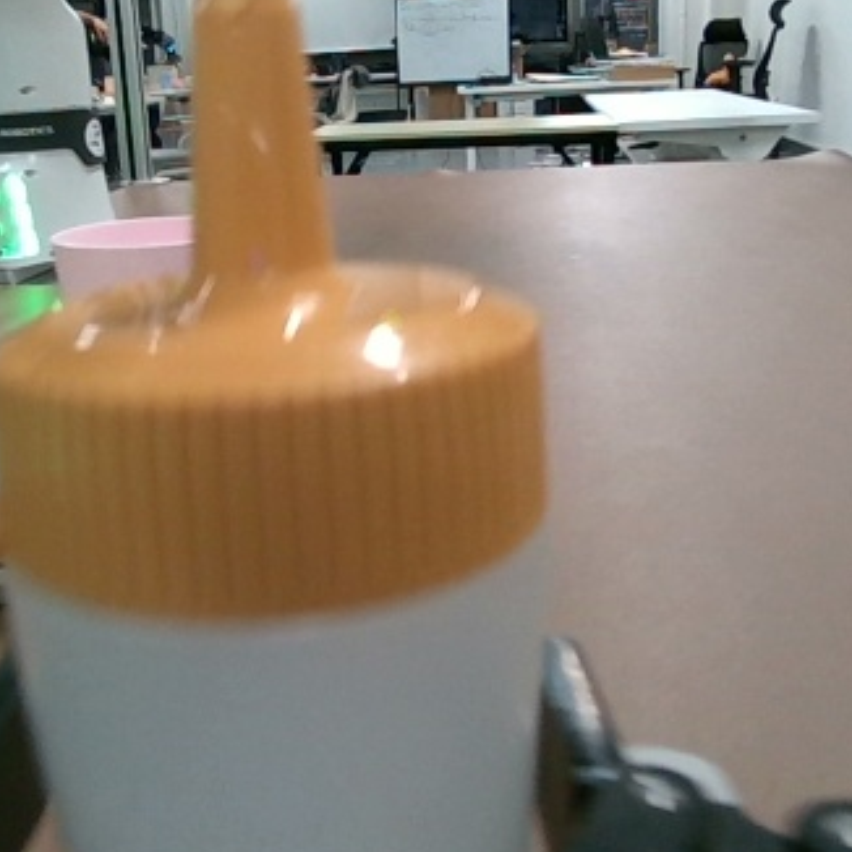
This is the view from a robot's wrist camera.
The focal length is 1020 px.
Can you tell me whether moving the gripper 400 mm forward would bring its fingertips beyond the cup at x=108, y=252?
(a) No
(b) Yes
b
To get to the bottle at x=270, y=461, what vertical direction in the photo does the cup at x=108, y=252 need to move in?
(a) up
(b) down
b
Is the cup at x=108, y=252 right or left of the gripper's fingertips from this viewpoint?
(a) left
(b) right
a
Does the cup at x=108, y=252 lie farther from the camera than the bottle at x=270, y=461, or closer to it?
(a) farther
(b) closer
a
